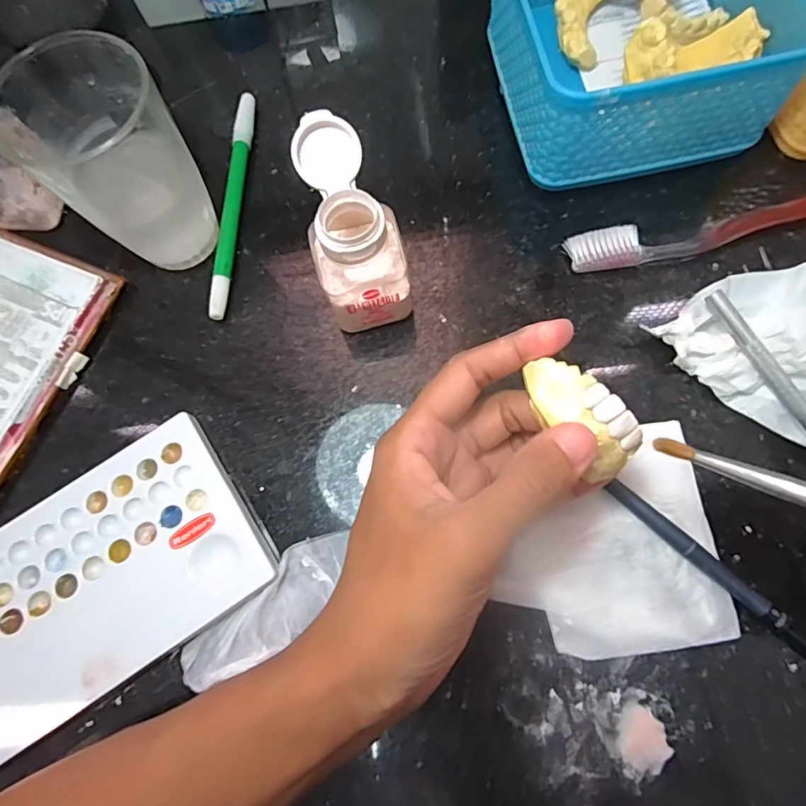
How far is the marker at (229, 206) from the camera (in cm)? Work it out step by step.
Edges: (249, 92), (216, 321)
Real size across the line of sight ≈ 13.2 cm
Apparent size = √((249 - 216)² + (321 - 92)²) = 231 px
Focal length ≈ 500 px
Distance = focal length · real size / apparent size = 500 · 13.2 / 231 = 28.6 cm
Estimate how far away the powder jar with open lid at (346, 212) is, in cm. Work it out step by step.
Edges: (319, 109), (378, 327)
Real size across the line of sight ≈ 10.7 cm
Apparent size = √((378 - 319)² + (327 - 109)²) = 226 px
Distance = focal length · real size / apparent size = 500 · 10.7 / 226 = 23.7 cm
